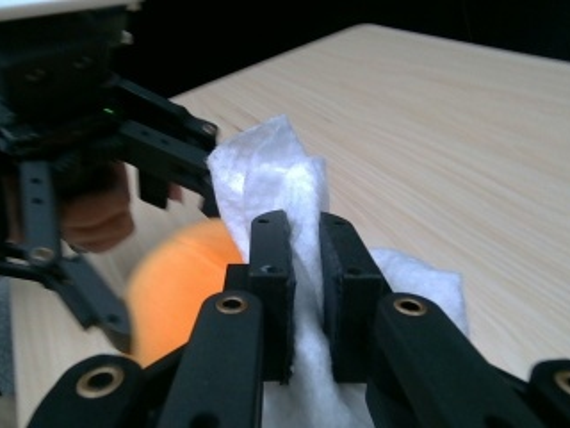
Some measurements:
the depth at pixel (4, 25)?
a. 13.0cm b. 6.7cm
a
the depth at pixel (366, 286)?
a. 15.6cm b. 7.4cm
b
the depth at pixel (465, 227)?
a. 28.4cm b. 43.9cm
a
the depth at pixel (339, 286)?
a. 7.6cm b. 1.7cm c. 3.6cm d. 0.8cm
a
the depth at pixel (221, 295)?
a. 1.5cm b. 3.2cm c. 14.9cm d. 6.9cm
d
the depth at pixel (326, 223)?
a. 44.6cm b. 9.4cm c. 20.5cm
b
